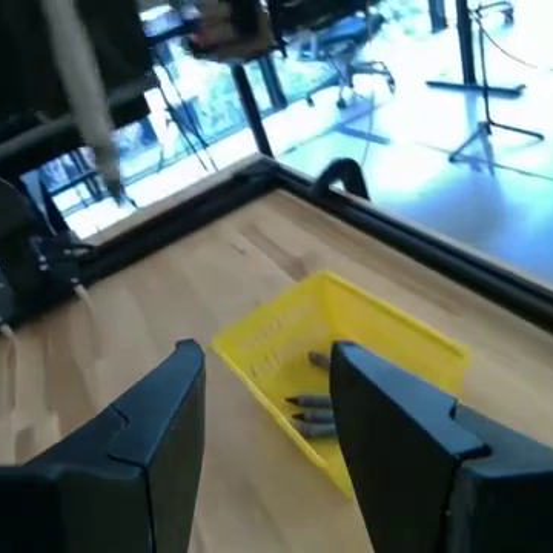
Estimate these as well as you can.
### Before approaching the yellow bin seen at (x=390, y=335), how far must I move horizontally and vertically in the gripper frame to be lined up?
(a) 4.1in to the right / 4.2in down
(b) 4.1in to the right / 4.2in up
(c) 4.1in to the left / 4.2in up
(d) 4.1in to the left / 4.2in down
(a)

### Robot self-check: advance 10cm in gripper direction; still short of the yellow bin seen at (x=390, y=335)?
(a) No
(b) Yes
(b)

